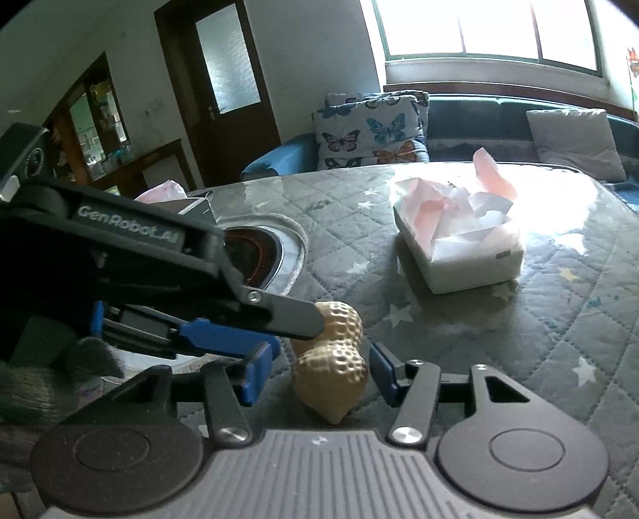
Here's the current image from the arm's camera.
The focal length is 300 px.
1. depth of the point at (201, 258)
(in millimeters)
92
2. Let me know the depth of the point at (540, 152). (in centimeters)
123.5
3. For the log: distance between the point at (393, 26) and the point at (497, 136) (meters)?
1.389
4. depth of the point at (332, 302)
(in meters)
0.178
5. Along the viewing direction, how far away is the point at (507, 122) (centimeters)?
128.7
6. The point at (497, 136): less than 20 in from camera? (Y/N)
N
